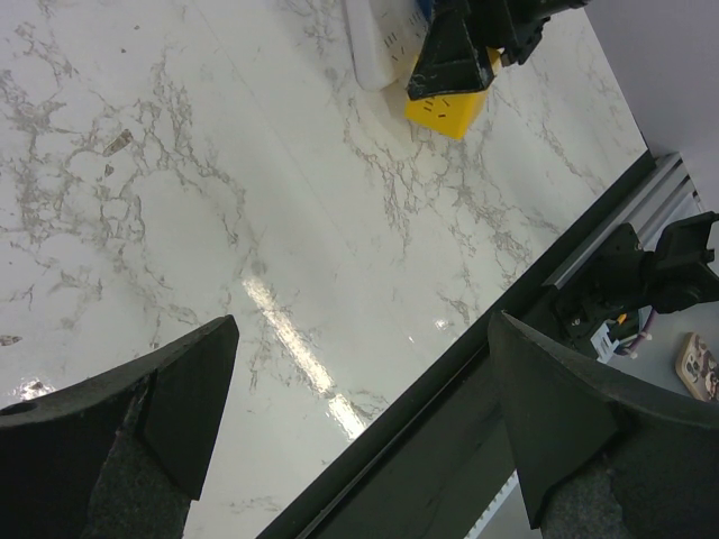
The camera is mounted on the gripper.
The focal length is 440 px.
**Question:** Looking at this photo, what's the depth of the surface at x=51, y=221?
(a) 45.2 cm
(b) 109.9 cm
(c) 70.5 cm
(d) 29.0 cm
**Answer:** d

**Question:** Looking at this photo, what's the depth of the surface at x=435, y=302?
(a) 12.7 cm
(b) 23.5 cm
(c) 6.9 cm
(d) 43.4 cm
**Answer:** d

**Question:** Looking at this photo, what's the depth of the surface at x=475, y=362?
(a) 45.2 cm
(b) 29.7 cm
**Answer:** a

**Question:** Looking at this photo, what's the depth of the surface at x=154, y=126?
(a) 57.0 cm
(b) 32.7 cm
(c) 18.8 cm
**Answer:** b

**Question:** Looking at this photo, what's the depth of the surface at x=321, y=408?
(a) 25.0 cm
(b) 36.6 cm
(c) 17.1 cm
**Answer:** b

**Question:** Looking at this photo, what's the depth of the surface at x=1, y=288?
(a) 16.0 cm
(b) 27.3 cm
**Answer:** b

